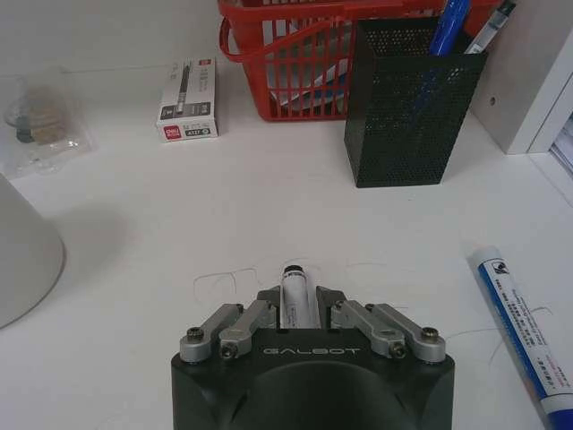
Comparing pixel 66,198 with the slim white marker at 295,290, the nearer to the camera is the slim white marker at 295,290.
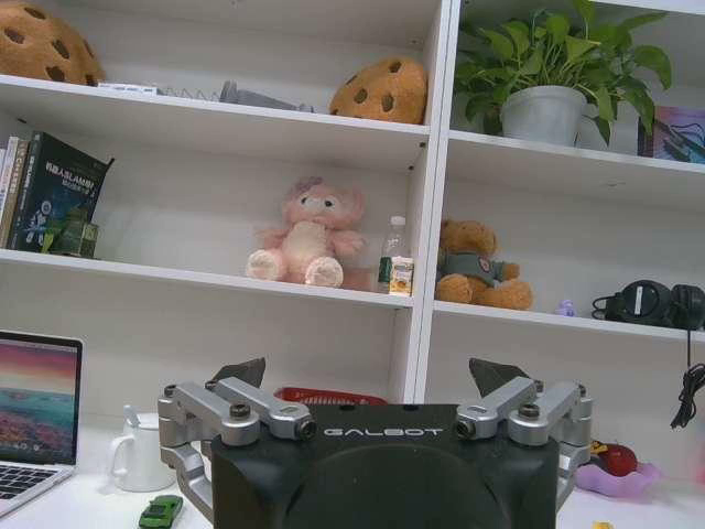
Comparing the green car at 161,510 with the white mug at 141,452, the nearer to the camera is the green car.
